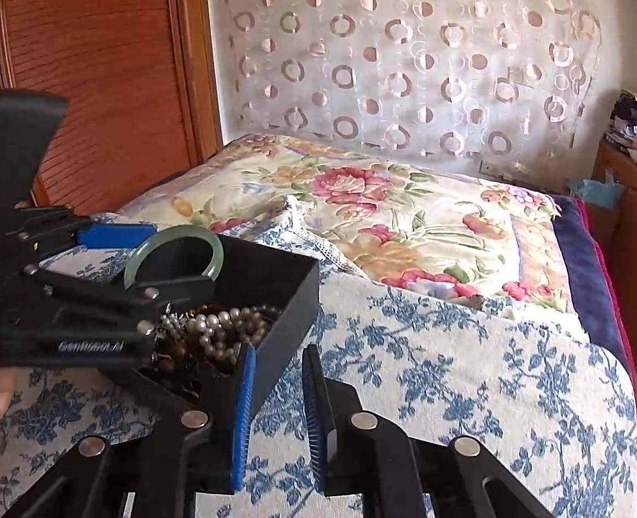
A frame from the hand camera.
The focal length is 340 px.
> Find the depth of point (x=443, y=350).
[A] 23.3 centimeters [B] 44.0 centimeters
A
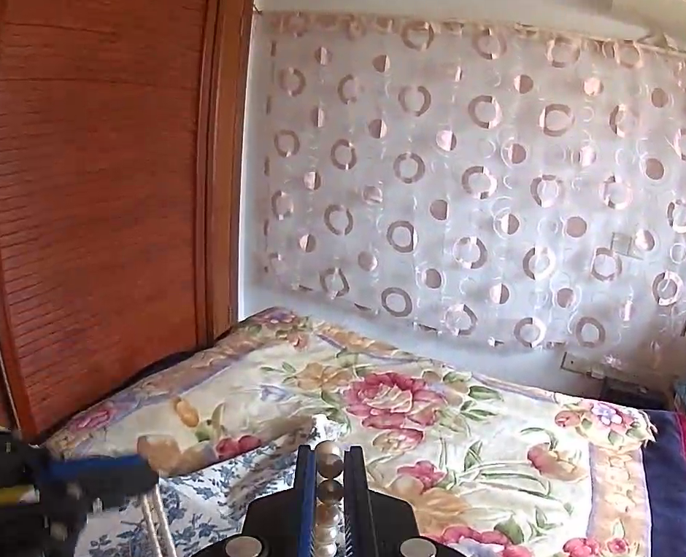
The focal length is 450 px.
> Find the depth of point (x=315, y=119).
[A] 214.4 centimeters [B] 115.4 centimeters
A
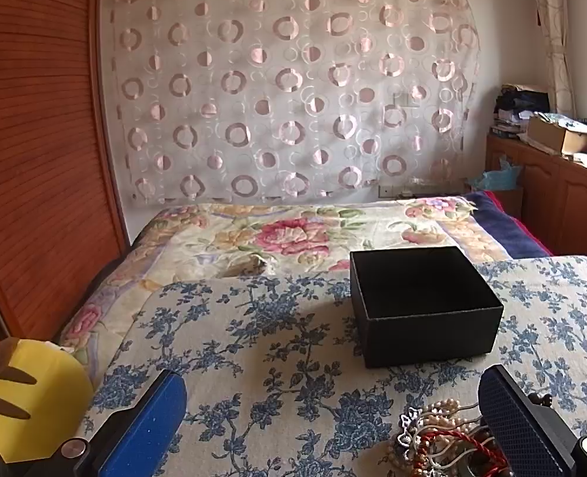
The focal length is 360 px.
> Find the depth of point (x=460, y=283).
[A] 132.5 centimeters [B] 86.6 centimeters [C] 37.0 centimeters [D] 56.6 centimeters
C
